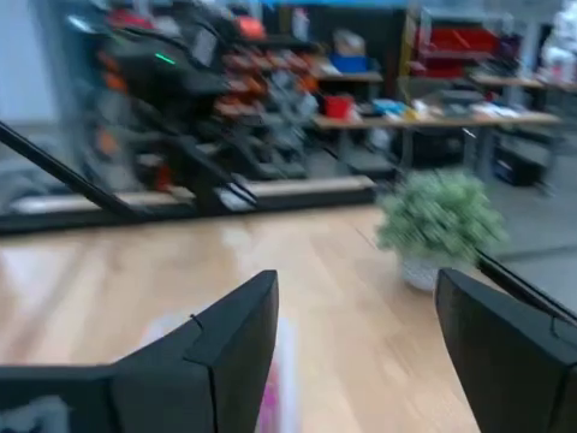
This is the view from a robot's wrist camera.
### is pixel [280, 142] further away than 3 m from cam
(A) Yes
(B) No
B

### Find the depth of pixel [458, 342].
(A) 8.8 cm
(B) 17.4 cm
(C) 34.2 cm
A

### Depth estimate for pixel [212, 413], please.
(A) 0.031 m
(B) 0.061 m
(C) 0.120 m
B

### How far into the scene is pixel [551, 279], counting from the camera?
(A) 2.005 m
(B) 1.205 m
A

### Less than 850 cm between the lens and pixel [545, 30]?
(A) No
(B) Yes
B

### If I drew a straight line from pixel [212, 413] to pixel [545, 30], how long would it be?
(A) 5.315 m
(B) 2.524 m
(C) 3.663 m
A

